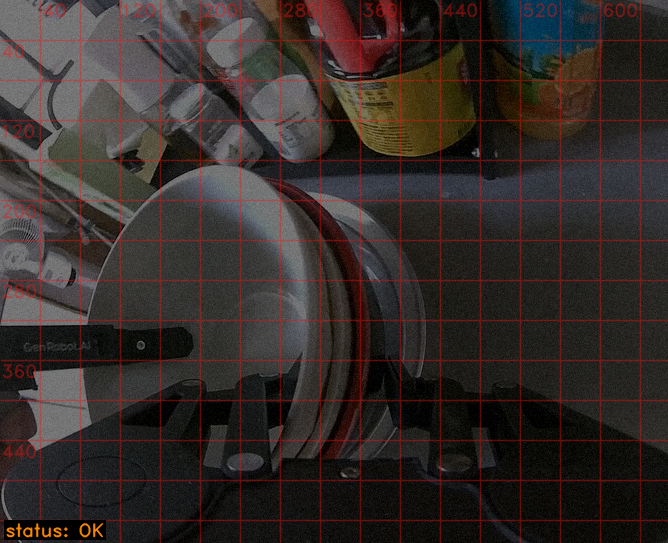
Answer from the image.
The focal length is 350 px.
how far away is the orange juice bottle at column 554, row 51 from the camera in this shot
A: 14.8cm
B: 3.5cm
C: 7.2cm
A: 14.8cm

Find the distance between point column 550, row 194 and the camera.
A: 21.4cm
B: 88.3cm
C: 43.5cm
A: 21.4cm

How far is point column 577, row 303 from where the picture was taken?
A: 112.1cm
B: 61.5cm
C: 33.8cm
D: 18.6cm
D: 18.6cm

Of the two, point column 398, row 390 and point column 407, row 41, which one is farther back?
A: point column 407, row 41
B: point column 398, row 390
A: point column 407, row 41

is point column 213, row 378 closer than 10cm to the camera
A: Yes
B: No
B: No

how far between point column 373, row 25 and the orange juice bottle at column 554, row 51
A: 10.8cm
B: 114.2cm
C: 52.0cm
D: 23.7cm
A: 10.8cm

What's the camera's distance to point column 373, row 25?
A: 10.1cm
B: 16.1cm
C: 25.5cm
B: 16.1cm

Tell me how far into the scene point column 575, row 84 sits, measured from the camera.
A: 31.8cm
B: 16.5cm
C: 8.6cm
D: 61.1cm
B: 16.5cm

